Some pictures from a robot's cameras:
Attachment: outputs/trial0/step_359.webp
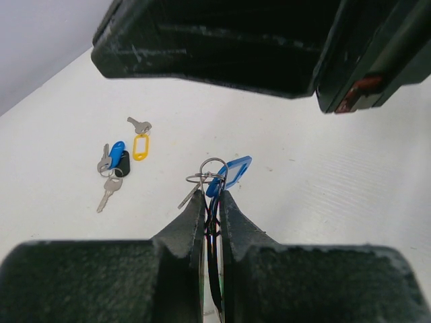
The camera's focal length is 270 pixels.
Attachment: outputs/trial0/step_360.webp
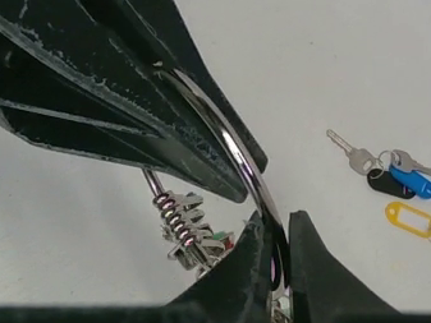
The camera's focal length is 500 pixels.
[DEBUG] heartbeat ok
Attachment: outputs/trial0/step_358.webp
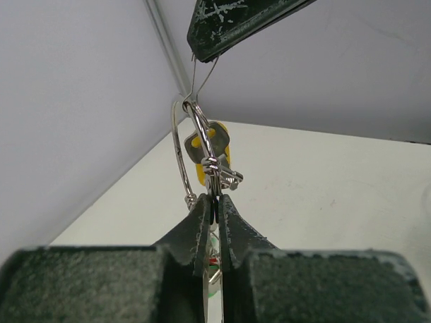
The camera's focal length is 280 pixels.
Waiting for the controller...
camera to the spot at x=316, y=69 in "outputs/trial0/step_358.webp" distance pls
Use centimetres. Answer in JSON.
{"value_cm": 62.7}

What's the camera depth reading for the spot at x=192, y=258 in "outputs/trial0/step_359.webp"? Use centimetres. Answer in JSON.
{"value_cm": 7.4}

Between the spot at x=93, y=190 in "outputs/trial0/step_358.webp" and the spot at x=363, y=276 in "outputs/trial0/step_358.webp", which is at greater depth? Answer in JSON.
{"value": "spot at x=93, y=190 in \"outputs/trial0/step_358.webp\""}

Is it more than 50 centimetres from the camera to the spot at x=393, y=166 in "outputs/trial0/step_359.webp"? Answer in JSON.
{"value": false}

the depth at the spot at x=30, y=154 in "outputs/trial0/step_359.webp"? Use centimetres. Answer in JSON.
{"value_cm": 42.0}

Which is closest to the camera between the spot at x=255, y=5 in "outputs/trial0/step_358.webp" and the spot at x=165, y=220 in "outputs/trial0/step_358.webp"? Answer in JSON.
{"value": "spot at x=255, y=5 in \"outputs/trial0/step_358.webp\""}

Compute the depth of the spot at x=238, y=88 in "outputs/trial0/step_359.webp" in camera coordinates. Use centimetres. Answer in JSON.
{"value_cm": 9.9}

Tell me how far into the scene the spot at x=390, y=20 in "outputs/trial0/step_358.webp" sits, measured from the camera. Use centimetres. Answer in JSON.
{"value_cm": 49.2}

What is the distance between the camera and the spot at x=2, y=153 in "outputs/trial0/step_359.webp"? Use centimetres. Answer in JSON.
{"value_cm": 43.4}

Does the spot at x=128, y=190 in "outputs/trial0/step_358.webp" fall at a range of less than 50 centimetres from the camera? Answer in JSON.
{"value": false}

